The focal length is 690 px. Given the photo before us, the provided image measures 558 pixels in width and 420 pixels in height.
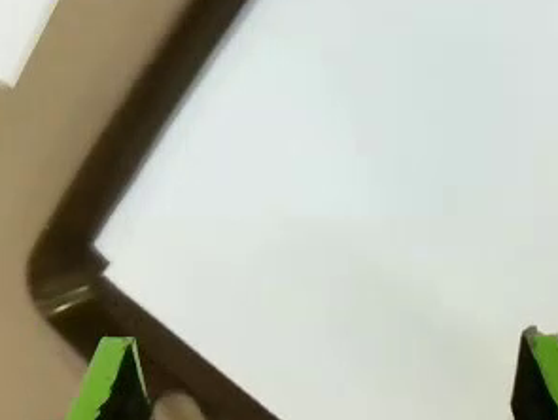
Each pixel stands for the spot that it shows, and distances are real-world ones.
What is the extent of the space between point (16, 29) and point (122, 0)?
76 mm

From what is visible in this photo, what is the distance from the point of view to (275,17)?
12.91 inches

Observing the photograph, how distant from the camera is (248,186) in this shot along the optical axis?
339 millimetres

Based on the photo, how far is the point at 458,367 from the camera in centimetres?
31.4

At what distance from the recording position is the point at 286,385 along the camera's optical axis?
34.0 centimetres

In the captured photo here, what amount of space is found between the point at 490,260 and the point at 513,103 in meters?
0.07

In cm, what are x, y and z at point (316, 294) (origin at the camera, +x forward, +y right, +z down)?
(33.2, 1.8, 4.1)

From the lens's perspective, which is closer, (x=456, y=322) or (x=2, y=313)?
(x=456, y=322)

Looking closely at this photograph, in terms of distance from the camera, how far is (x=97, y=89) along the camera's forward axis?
36.6cm

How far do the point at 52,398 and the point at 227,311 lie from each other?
0.443ft

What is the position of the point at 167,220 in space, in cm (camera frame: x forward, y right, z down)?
(35.3, -5.8, 0.6)

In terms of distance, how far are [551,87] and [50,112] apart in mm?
270

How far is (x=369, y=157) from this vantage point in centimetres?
31.9

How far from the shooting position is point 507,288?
304 mm

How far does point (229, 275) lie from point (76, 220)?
87 millimetres

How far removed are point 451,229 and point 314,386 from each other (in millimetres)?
104

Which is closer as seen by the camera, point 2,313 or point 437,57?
point 437,57

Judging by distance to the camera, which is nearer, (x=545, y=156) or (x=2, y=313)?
(x=545, y=156)

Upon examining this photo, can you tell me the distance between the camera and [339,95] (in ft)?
1.05

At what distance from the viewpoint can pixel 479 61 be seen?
0.30 metres

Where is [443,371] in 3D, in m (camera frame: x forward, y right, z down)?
(0.316, 0.078, 0.079)
